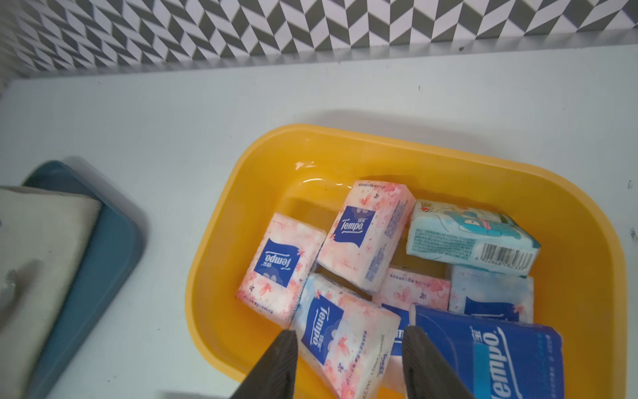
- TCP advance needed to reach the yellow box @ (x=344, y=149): 113mm.
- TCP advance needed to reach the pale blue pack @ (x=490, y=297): 41mm.
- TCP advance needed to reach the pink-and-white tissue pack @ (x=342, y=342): 26mm.
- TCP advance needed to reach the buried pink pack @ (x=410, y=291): 53mm.
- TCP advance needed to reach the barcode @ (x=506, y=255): 49mm.
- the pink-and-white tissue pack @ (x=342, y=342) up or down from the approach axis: Down.
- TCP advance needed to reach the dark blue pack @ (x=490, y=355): 8mm.
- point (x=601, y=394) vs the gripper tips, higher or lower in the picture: Lower.
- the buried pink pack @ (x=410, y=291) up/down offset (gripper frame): 30mm down.
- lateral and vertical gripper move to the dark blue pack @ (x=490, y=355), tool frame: 77mm right, then 26mm down.
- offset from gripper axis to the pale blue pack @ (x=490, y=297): 97mm right, then 23mm down.
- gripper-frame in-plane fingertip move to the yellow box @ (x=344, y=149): 7mm right, then 47mm up.
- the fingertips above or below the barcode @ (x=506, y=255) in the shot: Below.
